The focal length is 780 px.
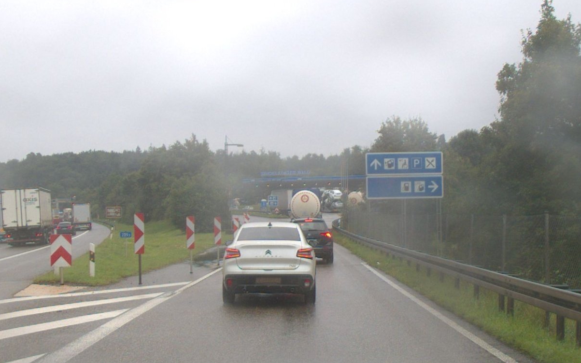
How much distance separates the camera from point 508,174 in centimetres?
2190

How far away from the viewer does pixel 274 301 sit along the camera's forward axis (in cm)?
1362

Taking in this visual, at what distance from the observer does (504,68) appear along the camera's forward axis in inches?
837

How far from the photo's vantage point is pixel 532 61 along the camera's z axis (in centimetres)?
2035

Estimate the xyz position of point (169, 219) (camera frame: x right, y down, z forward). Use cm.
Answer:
(-312, 94, 2018)

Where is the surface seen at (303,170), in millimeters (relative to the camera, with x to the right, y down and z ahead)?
(900, -737, 54537)

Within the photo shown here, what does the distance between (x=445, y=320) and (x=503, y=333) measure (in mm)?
2105

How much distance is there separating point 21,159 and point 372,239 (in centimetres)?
2150

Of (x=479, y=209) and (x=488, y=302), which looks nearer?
(x=488, y=302)

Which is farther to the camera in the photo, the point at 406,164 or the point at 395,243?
the point at 406,164

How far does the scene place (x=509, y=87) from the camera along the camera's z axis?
21.3m

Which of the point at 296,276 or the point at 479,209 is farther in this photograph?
the point at 479,209

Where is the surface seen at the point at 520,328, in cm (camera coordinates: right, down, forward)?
(306, 186, 1029)

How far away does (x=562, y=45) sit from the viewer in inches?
764

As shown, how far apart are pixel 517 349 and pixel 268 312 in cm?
509

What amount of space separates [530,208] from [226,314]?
29.6ft

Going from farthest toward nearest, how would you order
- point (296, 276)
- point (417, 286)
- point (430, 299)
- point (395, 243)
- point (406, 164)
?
point (406, 164), point (395, 243), point (417, 286), point (430, 299), point (296, 276)

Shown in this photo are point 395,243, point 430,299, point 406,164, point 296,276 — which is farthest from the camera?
point 406,164

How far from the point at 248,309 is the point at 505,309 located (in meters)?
4.42

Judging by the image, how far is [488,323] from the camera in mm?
11382

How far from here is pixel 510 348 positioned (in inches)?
389

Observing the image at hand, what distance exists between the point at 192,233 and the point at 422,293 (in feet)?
32.8

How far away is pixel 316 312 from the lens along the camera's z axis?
13.6 m
